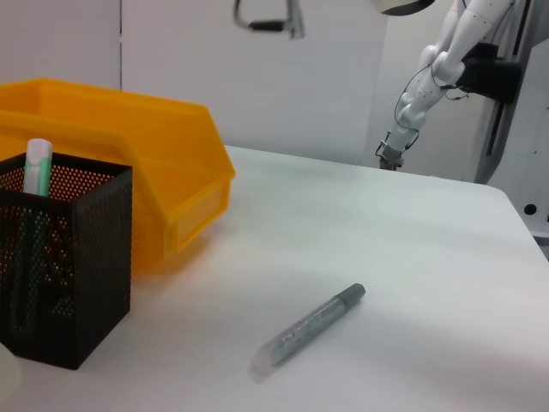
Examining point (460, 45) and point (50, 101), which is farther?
point (460, 45)

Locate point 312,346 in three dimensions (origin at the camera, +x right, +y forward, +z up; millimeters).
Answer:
(30, 360, -95)

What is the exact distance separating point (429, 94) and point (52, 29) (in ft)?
4.425

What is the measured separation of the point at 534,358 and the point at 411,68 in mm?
2161

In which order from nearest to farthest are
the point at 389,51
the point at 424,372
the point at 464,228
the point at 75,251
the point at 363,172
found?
the point at 75,251, the point at 424,372, the point at 464,228, the point at 363,172, the point at 389,51

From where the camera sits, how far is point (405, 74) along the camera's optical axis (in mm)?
2367

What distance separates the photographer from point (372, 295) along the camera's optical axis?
17.01 inches

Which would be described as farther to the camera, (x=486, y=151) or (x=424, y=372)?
(x=486, y=151)

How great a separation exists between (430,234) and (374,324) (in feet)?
0.679

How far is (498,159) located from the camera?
194.6 cm

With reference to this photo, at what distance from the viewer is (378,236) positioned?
21.58 inches

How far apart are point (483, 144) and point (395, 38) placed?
0.664m

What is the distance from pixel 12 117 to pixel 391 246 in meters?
0.357

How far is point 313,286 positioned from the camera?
0.436m

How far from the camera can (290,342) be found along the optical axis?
34.4 cm

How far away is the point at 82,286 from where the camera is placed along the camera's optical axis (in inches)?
11.91

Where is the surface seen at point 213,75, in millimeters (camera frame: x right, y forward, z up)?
(-87, 820, 208)

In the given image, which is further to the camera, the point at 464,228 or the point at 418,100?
the point at 418,100

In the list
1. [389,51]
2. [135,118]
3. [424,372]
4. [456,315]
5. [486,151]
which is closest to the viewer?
[424,372]

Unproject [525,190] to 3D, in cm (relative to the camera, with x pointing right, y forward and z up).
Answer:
(96.2, 198.3, 6.5)

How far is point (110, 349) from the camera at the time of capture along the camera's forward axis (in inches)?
13.22

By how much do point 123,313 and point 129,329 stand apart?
14 millimetres

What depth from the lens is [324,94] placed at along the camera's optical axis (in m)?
0.807
